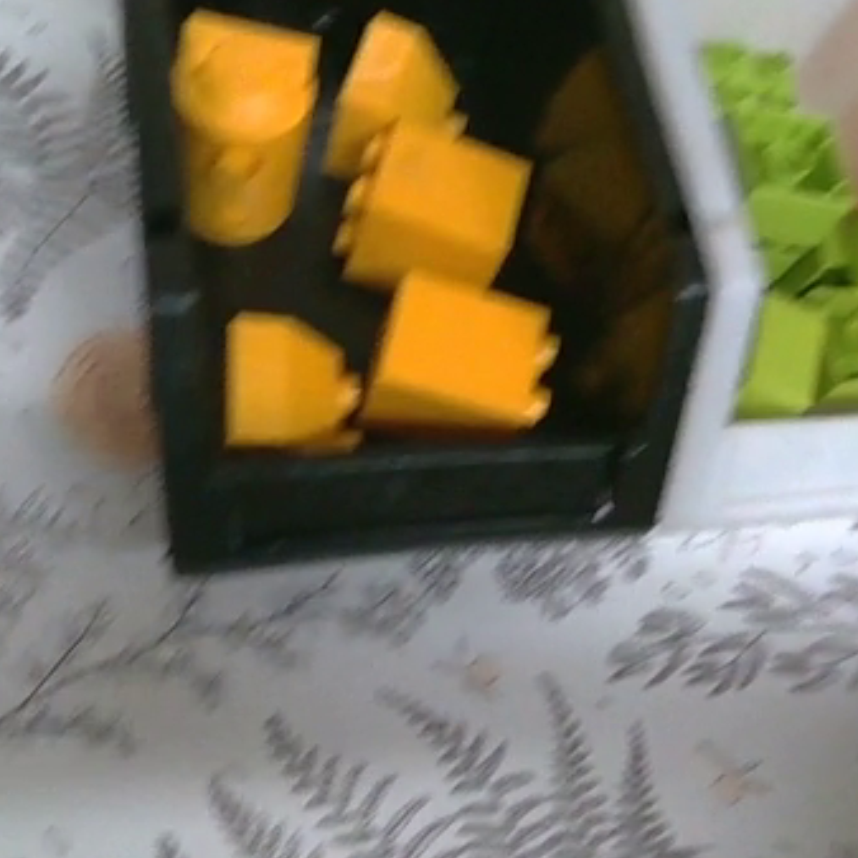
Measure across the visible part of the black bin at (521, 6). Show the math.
Physical size: about 11.7 cm
Opposite edges: (146, 253), (685, 208)
Size in the image = sqrt((685 - 146)^2 + (253 - 208)^2) = 541 px
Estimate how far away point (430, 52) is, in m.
0.301
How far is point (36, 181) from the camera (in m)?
0.274
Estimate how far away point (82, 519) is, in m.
0.248
